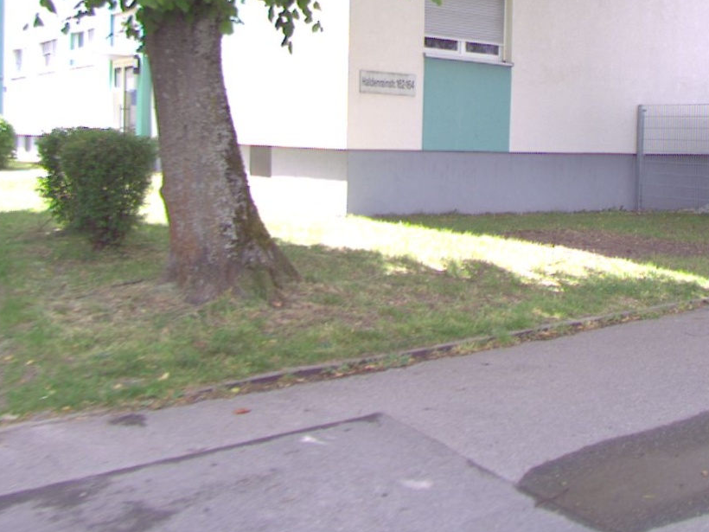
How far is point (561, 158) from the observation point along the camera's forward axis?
14.3 metres

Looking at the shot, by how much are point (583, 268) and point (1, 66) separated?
25.8 meters

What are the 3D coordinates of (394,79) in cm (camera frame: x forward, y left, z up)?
(1218, -58, 258)

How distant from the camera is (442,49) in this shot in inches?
502

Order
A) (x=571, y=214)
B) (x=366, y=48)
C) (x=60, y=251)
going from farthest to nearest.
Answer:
1. (x=571, y=214)
2. (x=366, y=48)
3. (x=60, y=251)

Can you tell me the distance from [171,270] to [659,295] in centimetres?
411

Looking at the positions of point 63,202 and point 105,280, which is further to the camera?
point 63,202

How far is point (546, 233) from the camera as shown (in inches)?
431

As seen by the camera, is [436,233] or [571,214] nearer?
[436,233]

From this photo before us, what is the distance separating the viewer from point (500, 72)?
13.2 metres

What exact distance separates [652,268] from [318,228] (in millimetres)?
3943

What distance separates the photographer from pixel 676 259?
363 inches

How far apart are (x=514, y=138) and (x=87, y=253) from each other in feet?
24.1

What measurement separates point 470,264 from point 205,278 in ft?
10.2

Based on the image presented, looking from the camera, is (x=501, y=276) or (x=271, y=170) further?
(x=271, y=170)

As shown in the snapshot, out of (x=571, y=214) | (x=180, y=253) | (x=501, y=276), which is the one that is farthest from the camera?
(x=571, y=214)

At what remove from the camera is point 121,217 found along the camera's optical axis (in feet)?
29.1

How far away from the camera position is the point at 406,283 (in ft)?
24.2

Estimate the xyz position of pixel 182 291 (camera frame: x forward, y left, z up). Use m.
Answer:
(6.49, 1.23, -0.16)

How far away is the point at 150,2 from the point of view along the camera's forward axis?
5.20 metres

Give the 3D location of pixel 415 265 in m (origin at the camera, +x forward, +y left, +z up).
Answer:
(8.30, -0.60, 0.01)

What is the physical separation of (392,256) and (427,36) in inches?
211

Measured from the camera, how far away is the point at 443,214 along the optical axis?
1249cm
